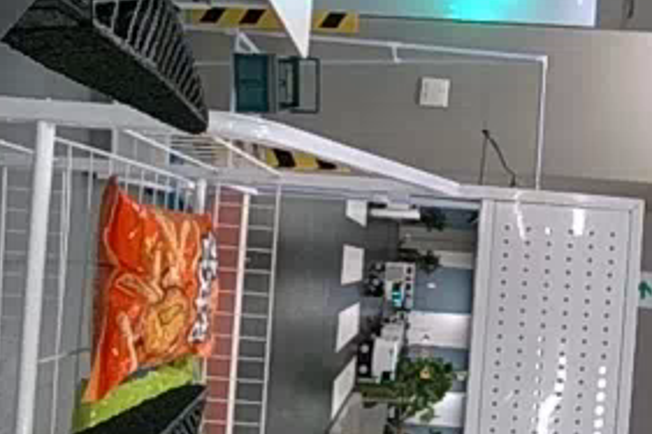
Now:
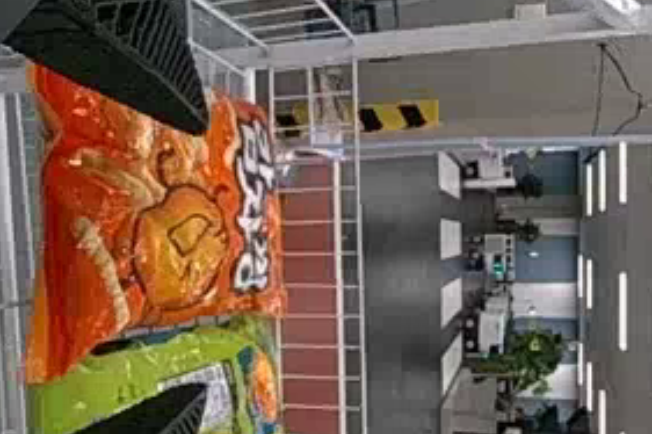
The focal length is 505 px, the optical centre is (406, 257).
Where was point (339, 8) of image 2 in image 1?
[266, 65]
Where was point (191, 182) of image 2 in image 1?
[175, 284]
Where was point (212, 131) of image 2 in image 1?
[186, 249]
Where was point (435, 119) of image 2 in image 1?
[344, 166]
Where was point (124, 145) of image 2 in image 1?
[146, 271]
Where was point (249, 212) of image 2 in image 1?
[201, 294]
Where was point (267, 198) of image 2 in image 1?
[213, 282]
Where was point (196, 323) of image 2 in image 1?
[160, 364]
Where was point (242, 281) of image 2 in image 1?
[192, 337]
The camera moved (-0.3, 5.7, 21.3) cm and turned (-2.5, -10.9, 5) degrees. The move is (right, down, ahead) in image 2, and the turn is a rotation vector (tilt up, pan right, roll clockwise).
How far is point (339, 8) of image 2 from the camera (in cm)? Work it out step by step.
In image 1: (266, 65)
Lens distortion: small
With the camera's turn undone = (266, 65) rotated by (2.5, 10.9, -5) degrees = (347, 56)
Disparity in y = 56 - 8 = 48 px
Pixels from centre = 56 - 257 = -201 px
Depth = (focal length × move down - pixels from centre × move ahead) / disparity = (505 × 5.7 - (-201) × 21.3) / 48 = (2878.5 - (-4281.3)) / 48 = 7159.8 / 48 = 149.2 cm
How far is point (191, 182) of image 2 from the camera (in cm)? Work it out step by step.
In image 1: (175, 284)
Lens distortion: small
With the camera's turn undone = (175, 284) rotated by (2.5, 10.9, -5) degrees = (285, 276)
Disparity in x = 285 - 191 = 94 px
Pixels from centre = 285 - 406 = -121 px
Depth = (focal length × move right - pixels from centre × move ahead) / disparity = (505 × (-0.3) - (-121) × 21.3) / 94 = (-151.5 - (-2577.3)) / 94 = 2425.8 / 94 = 25.8 cm
